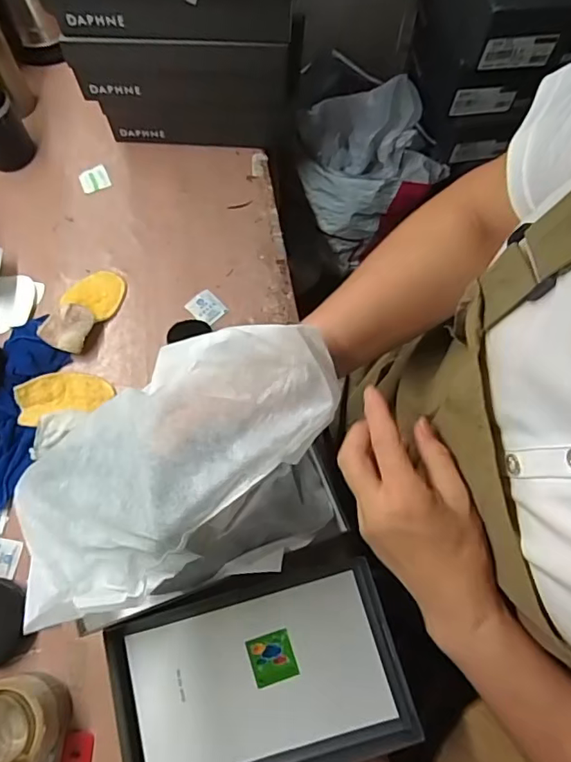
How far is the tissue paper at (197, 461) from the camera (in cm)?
39.3
